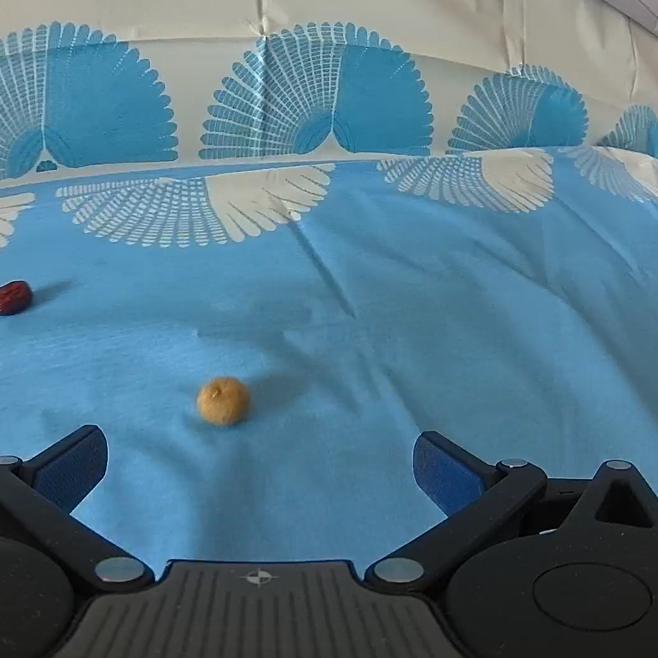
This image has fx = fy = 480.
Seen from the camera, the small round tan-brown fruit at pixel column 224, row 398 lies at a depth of 0.23 m.
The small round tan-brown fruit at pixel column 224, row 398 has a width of 0.03 m.
